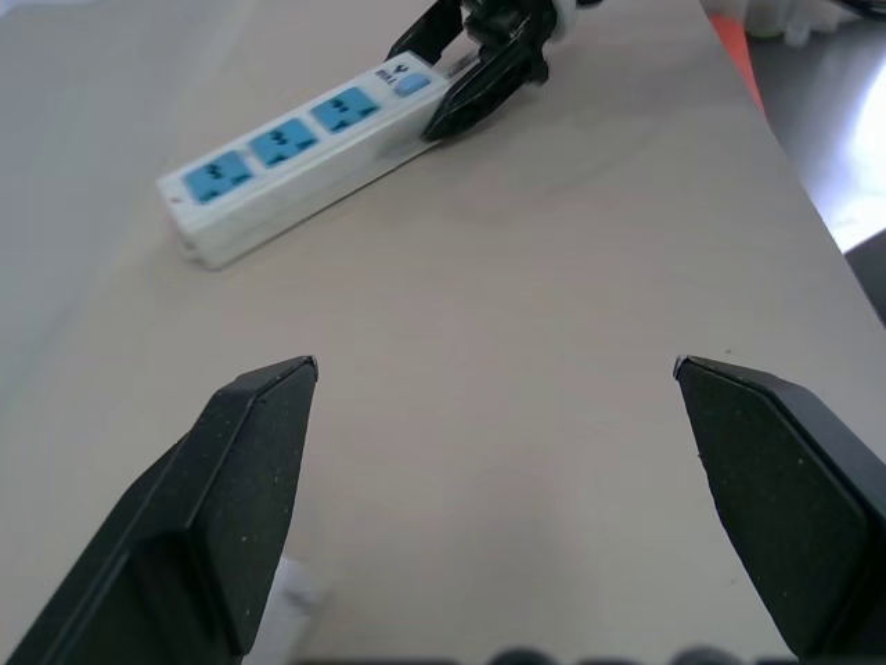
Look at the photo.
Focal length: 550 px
Operator: From end to end, how long is the power strip? Measure in cm.
Robot: roughly 16.1 cm
